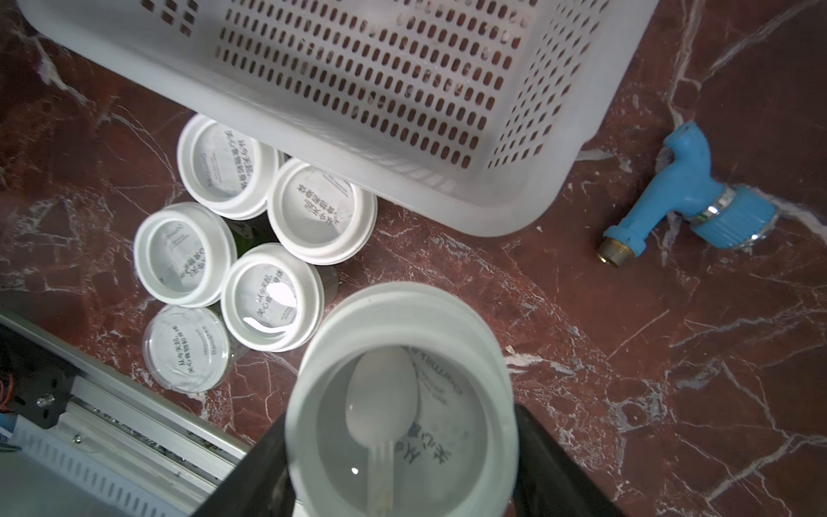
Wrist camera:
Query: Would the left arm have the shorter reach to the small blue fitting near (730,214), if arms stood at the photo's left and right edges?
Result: no
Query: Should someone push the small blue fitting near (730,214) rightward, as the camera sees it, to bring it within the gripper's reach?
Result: no
